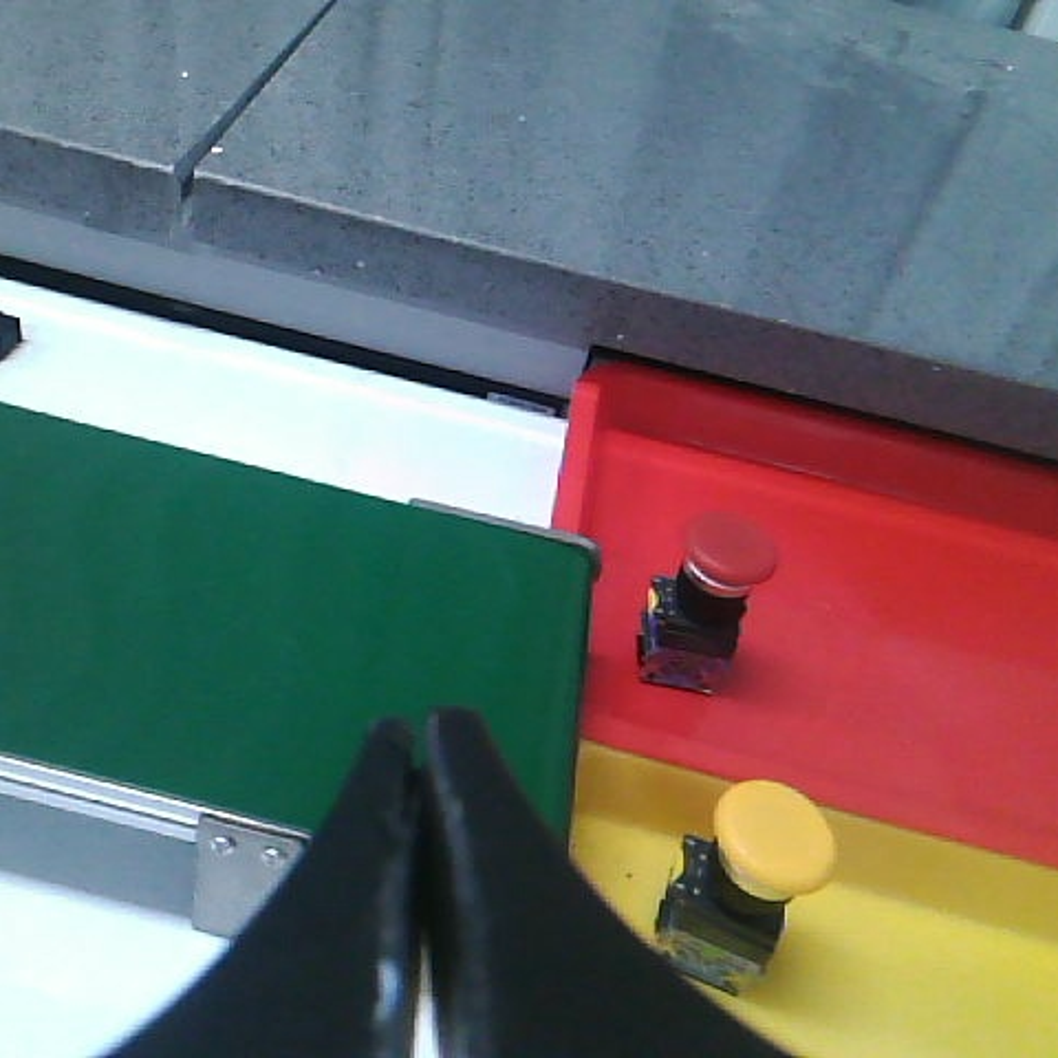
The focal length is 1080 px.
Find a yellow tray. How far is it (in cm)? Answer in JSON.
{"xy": [937, 946], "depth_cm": 39.9}
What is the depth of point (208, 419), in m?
0.554
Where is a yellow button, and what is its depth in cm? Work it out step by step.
Position in the image: (776, 843)
Opposite edges: (758, 780), (790, 897)
Span in pixels = sqrt((790 - 758)^2 + (897 - 780)^2) = 121 px
True span ≈ 3.6 cm
Distance from the camera = focal length * true span / span in pixels = 1080 * 3.6 / 121 = 32.1 cm
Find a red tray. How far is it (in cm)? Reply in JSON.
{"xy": [929, 677], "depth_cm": 49.9}
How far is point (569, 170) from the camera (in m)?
0.618
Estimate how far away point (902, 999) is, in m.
0.384
